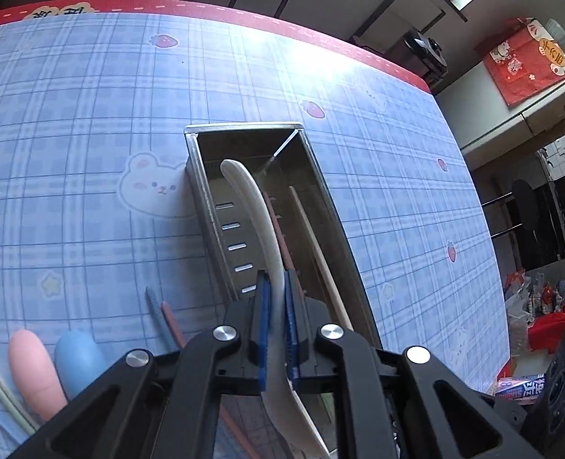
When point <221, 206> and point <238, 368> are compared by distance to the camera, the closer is point <238, 368>.
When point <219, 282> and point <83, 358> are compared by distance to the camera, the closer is point <83, 358>.
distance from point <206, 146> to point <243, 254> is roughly 3.2 in
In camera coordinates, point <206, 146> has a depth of 7.2 in.
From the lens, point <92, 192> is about 6.3 in away.
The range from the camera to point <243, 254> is 7.9 in.
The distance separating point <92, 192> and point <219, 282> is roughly 4.4 in.
